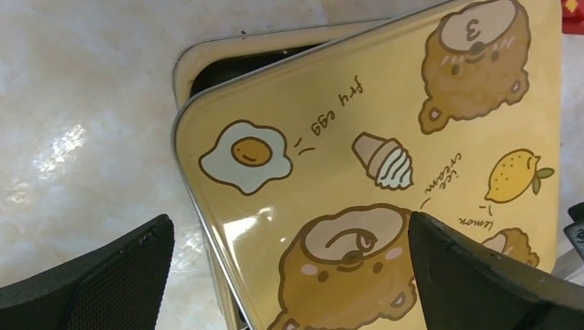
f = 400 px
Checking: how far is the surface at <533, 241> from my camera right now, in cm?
23

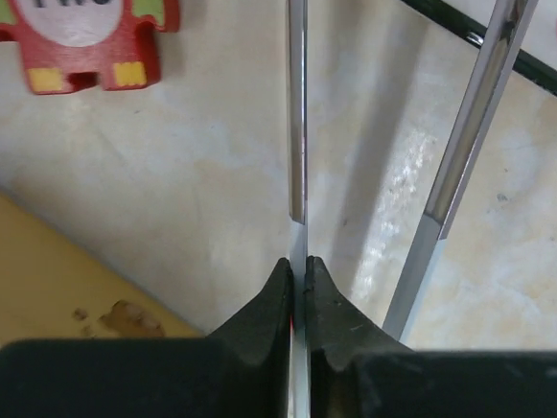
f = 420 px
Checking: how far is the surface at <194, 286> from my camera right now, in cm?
18

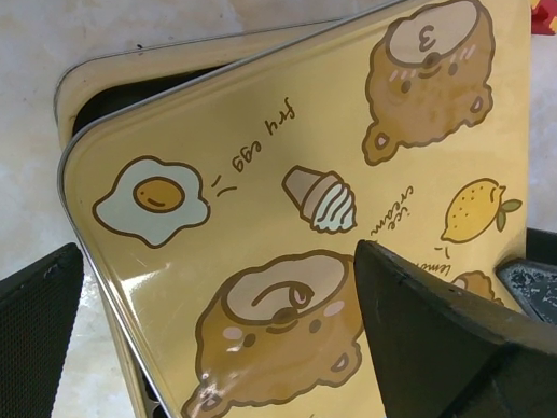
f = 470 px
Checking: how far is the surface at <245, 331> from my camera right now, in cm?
18

